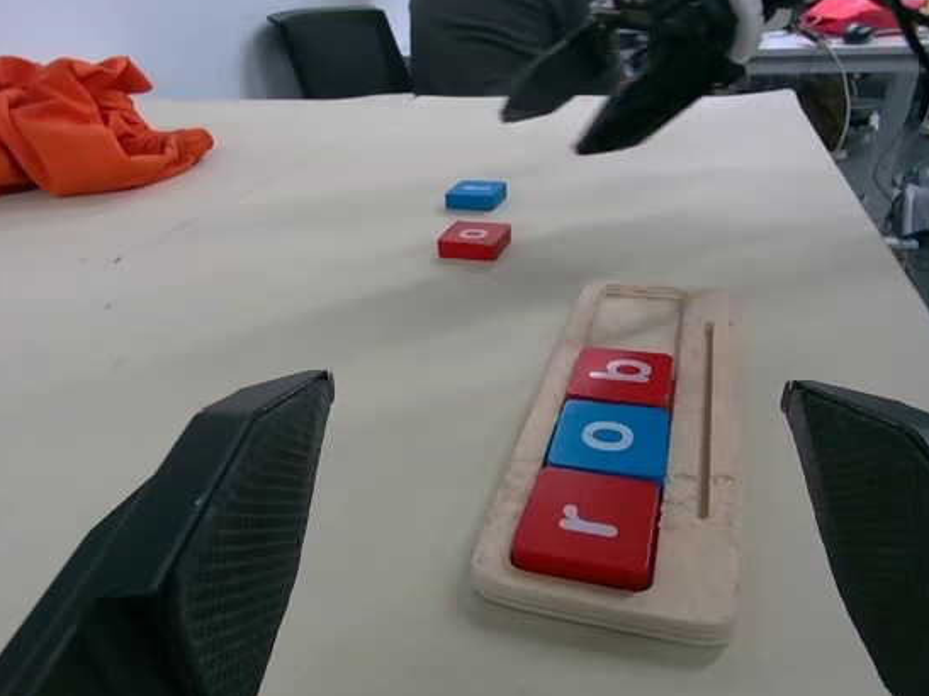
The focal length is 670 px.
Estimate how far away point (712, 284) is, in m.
0.302
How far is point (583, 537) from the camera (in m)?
0.154
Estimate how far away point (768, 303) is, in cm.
28.7
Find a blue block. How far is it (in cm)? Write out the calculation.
Position in the image: (610, 438)
Opposite edges: (558, 429), (668, 447)
Apparent size = sqrt((668 - 558)^2 + (447 - 429)^2) = 111 px
Actual size: about 3.1 cm
Distance from the camera = focal length * actual size / apparent size = 670 * 3.1 / 111 = 18.7 cm
